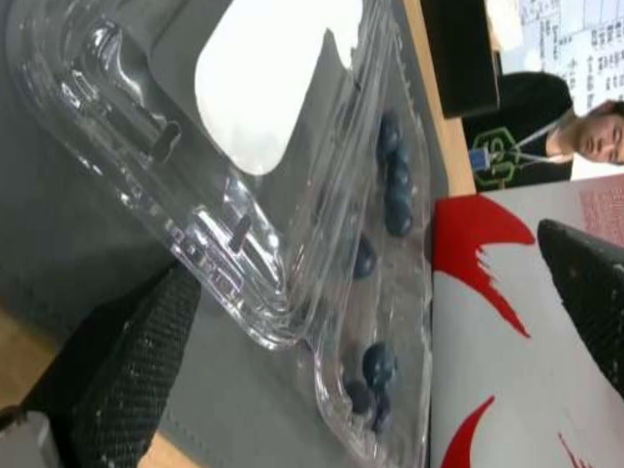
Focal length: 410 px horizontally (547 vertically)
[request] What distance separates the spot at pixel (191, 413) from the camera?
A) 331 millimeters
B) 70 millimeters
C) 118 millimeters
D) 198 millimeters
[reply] C
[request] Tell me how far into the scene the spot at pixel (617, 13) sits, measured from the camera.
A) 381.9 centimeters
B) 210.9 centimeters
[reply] B
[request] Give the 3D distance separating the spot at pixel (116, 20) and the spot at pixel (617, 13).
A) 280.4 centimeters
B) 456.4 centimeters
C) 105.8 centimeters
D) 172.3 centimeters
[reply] A
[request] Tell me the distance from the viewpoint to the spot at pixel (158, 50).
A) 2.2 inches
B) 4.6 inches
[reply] B
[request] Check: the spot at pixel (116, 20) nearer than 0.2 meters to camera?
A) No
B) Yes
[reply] B
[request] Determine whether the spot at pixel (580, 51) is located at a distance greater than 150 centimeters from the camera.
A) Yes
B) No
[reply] A
